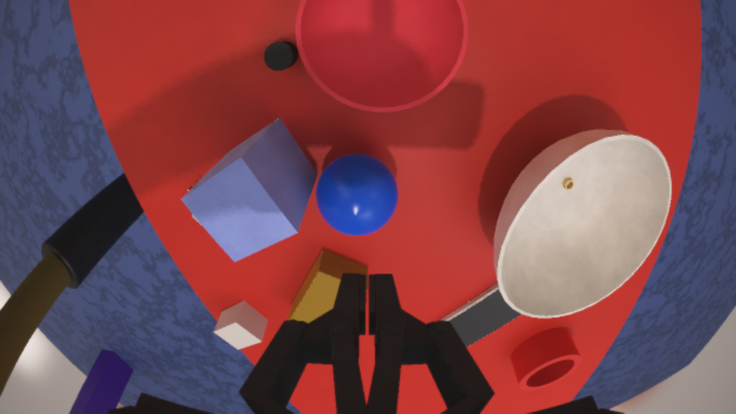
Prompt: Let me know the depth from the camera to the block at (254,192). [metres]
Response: Depth: 0.157 m.

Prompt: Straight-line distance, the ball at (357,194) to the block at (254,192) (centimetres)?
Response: Roughly 6.0 cm.

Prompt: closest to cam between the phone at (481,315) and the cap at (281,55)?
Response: It's the cap.

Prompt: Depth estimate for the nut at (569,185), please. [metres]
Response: The camera is 0.230 m from the nut at (569,185).

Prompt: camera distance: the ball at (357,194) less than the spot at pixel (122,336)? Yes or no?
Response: yes

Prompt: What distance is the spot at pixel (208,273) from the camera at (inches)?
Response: The spot at pixel (208,273) sits about 11.6 in away.

